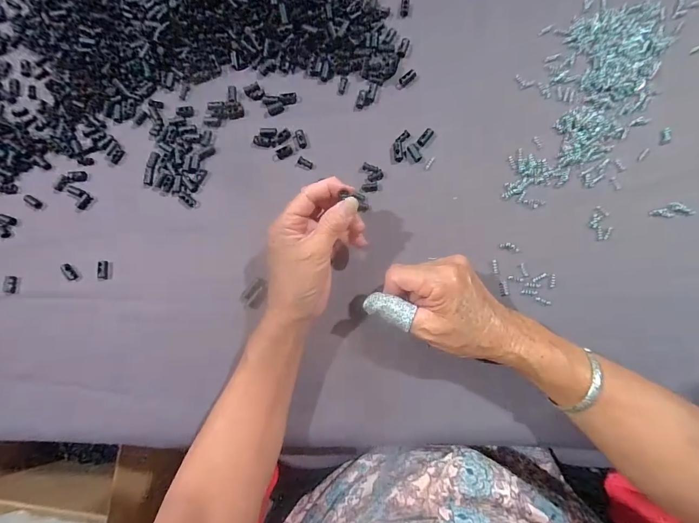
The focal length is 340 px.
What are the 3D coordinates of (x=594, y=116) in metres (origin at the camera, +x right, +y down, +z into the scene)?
(0.251, -0.148, 0.346)

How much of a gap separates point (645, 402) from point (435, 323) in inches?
6.75

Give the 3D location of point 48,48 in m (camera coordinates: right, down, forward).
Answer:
(-0.364, -0.258, 0.411)

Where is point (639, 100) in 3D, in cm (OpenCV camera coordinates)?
(29.7, -16.5, 34.7)

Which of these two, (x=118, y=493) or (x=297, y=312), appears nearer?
(x=297, y=312)

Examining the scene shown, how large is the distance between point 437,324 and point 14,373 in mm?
374

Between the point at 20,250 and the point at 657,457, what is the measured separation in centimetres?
63.2

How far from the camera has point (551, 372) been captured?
26.5cm

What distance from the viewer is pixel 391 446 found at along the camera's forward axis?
1.270 ft

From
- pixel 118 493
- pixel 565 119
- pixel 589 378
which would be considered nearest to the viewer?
pixel 589 378

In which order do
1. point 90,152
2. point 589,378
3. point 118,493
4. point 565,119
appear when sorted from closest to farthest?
1. point 589,378
2. point 565,119
3. point 90,152
4. point 118,493

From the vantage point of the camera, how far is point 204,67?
0.395 metres

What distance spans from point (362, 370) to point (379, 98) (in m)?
0.314

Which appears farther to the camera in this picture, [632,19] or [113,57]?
[113,57]

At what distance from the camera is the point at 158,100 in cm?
39.6

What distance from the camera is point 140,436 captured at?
415 mm

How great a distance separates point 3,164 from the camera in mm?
393

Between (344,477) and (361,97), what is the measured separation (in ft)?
1.378

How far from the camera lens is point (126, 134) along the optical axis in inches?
15.63

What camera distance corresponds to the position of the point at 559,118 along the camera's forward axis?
35.2cm

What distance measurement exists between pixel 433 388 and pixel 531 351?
16.6 centimetres

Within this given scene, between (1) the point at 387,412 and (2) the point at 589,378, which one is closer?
(2) the point at 589,378

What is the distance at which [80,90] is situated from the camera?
0.400 metres
